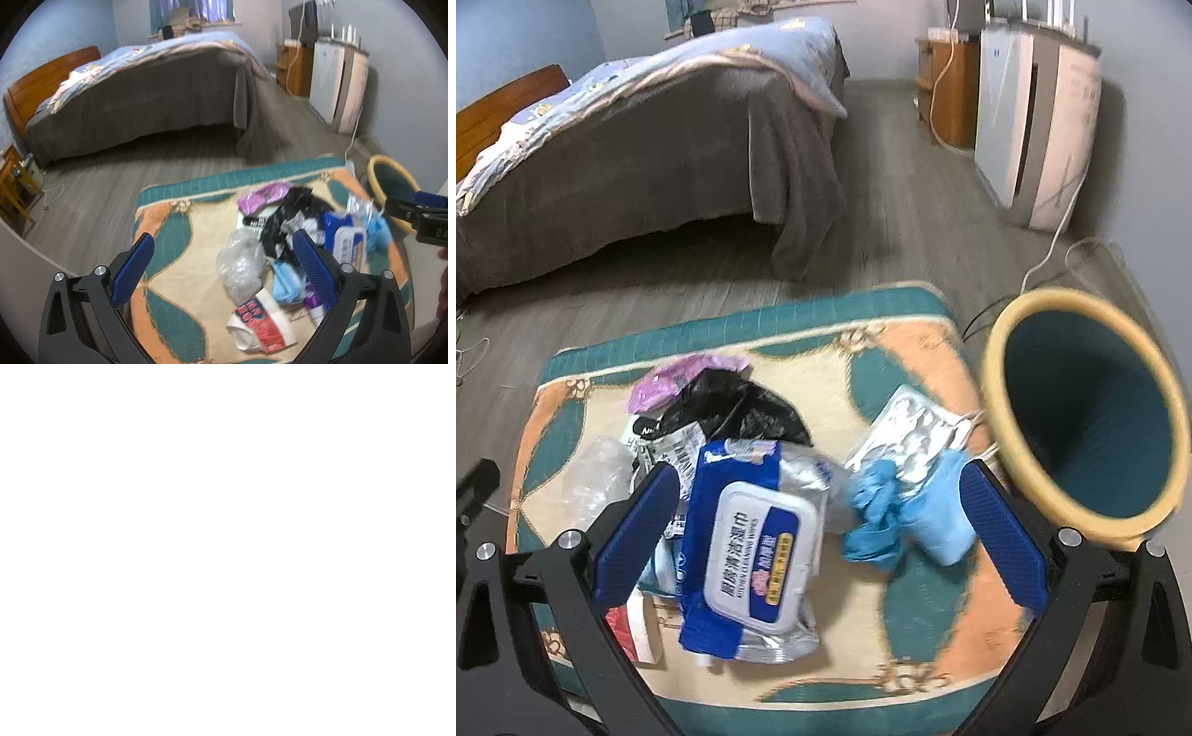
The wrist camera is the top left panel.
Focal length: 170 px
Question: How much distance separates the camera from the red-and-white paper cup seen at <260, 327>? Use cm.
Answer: About 16.4 cm from the camera.

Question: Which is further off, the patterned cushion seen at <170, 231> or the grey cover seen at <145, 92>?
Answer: It's the grey cover.

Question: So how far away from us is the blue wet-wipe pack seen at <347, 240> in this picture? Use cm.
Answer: Estimated at 18.4 cm.

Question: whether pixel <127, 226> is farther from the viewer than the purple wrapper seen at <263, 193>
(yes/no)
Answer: yes

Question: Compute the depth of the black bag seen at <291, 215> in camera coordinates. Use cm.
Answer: The camera is 23.3 cm from the black bag seen at <291, 215>.

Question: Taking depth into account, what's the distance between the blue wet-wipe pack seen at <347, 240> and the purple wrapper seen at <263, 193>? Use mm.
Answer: My estimate is 167 mm.

